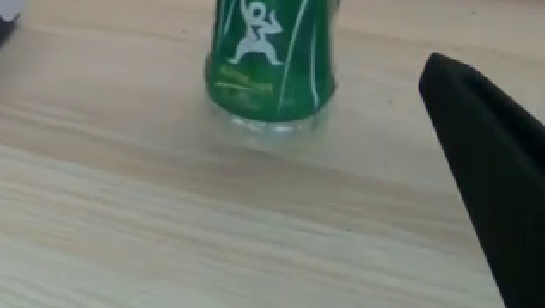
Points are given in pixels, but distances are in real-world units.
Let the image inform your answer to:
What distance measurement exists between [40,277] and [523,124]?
0.641 feet

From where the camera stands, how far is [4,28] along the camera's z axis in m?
0.349

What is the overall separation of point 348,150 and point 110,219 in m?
0.128

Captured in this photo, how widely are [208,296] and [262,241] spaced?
0.121 feet

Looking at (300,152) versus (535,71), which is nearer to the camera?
(300,152)

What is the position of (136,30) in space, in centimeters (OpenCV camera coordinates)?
(-9.5, -8.7, 38.3)

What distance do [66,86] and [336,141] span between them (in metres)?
0.161

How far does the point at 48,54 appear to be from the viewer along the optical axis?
0.351 m

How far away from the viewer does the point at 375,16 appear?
1.372 ft

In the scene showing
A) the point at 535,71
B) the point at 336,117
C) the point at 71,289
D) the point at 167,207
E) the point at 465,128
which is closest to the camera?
the point at 465,128

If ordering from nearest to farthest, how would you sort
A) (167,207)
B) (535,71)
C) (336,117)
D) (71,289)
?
(71,289) < (167,207) < (336,117) < (535,71)

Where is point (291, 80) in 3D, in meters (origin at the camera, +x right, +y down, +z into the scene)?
(0.008, -0.036, 0.276)

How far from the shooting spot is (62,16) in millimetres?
388

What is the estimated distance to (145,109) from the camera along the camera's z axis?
318 millimetres

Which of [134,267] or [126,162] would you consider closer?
[134,267]

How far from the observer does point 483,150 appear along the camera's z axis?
10.7cm

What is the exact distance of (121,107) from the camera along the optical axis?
1.040ft

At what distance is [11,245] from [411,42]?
0.285 metres

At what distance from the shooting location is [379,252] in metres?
0.263

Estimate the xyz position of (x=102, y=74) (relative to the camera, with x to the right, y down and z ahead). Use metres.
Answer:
(-0.105, -0.049, 0.338)

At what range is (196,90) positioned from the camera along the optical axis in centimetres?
33.4

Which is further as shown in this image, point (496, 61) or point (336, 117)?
point (496, 61)
